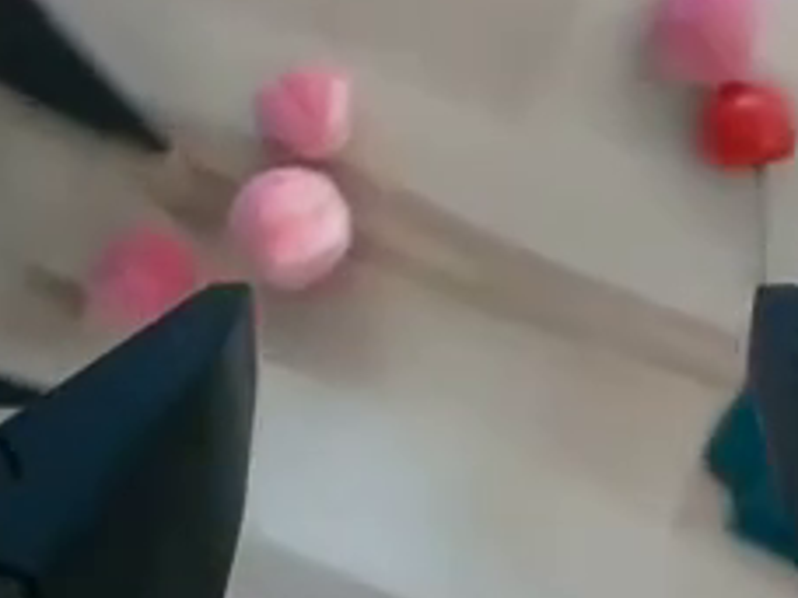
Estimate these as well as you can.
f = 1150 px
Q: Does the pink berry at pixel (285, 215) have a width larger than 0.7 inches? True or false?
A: true
